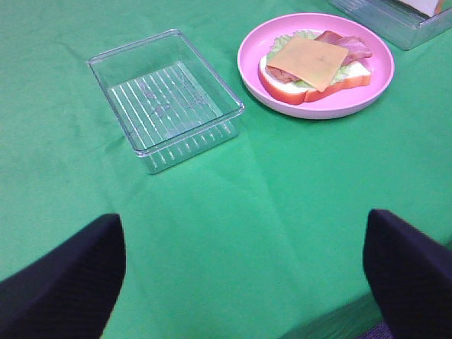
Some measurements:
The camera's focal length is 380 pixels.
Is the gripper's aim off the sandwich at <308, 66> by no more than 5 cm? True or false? False
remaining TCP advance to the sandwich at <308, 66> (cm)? 40.5 cm
